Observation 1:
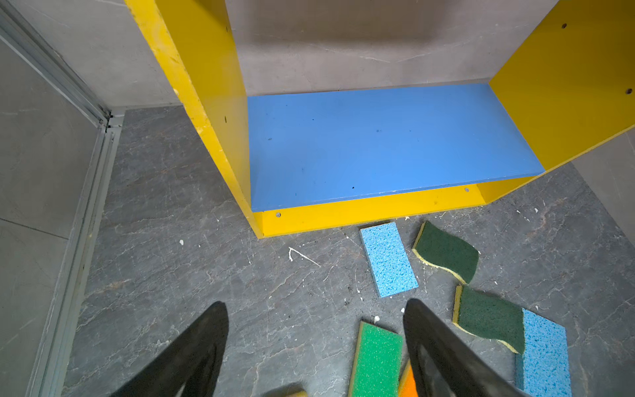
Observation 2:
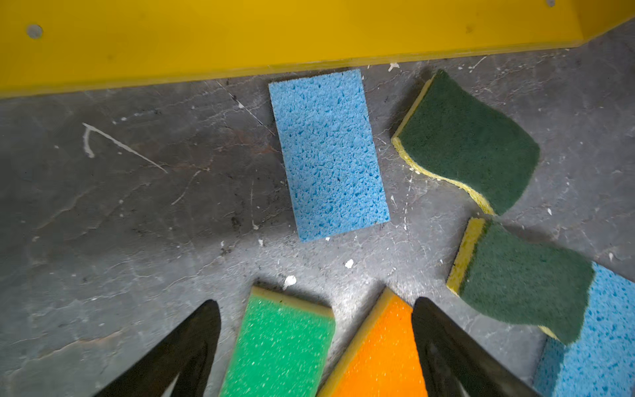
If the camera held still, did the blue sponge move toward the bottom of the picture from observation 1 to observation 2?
no
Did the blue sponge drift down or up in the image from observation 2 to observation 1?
down
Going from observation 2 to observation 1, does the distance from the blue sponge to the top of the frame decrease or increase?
increase
